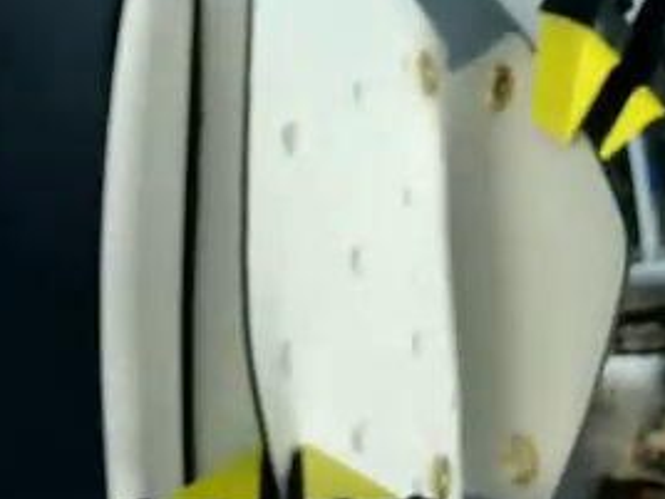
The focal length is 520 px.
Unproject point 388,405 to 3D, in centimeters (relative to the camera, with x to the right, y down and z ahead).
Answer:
(1.6, 4.2, 13.9)

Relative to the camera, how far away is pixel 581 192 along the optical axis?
172 mm

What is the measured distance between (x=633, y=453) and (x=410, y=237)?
13.610ft

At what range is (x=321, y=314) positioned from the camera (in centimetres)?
11.9

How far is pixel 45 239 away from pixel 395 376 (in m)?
0.100

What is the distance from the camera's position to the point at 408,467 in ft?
0.476

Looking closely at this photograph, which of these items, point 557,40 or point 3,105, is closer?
point 3,105

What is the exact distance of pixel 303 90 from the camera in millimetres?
122

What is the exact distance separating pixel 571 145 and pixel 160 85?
0.140m

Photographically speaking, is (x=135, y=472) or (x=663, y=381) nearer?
(x=135, y=472)

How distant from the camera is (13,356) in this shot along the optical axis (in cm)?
10.6

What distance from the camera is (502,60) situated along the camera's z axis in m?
0.198

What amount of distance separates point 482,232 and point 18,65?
16.6cm

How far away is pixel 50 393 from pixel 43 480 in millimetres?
23

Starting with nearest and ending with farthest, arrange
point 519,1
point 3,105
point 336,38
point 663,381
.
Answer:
point 3,105
point 336,38
point 519,1
point 663,381

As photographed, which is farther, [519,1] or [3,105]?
[519,1]

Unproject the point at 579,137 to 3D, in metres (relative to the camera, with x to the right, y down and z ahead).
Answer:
(0.089, -0.040, 0.172)

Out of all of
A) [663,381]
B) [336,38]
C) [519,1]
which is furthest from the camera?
[663,381]

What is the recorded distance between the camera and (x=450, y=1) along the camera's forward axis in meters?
0.350

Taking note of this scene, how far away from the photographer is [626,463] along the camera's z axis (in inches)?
130.52

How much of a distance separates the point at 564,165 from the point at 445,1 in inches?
8.67

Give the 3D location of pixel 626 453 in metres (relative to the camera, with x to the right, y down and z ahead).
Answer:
(2.251, 1.505, 3.317)

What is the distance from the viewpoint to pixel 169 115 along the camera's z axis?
0.141m
